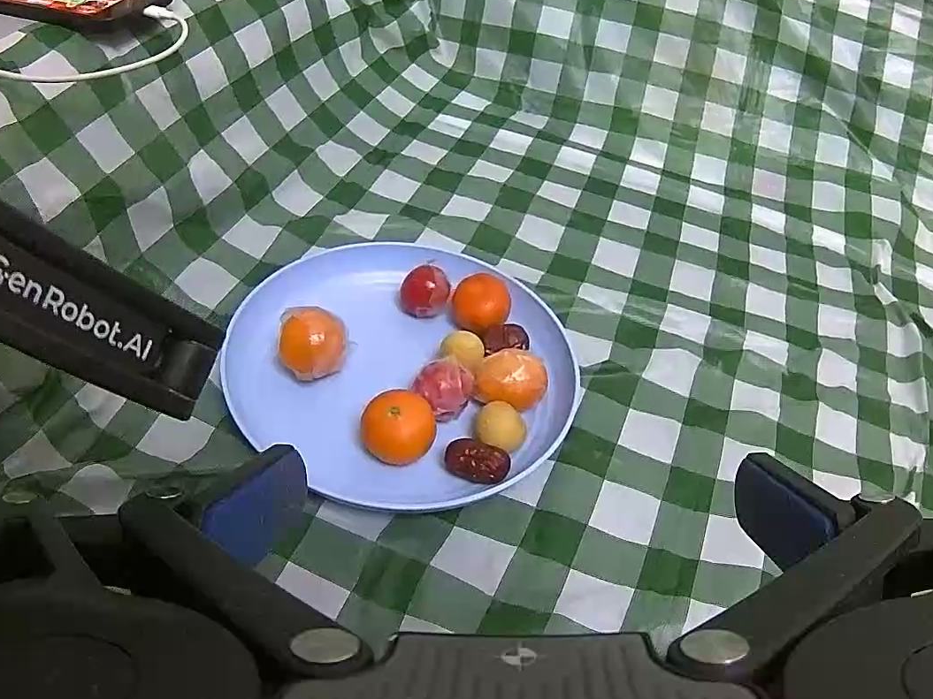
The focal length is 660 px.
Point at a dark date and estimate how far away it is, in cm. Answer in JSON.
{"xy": [470, 459], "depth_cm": 31.7}
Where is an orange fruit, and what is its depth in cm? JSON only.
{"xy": [396, 427], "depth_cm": 31.4}
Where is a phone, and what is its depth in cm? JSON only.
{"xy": [87, 0], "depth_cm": 33.8}
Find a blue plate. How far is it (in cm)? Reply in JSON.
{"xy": [357, 279], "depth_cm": 41.6}
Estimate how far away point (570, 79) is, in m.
0.642
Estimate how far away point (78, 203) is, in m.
0.303
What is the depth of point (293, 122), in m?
0.499
